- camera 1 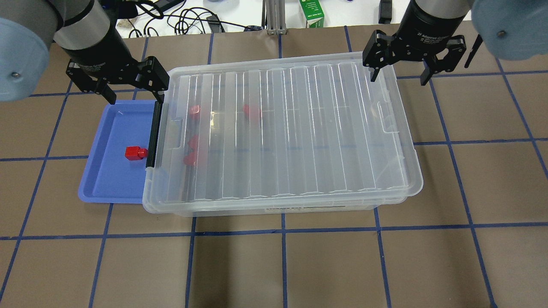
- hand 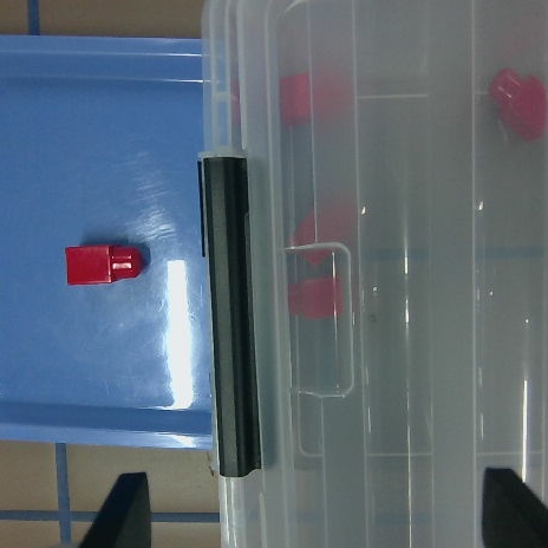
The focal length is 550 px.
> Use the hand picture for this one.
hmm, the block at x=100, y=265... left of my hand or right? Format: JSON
{"answer": "left"}
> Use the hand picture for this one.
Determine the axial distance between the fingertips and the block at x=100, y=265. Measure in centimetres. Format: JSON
{"answer_cm": 29.0}
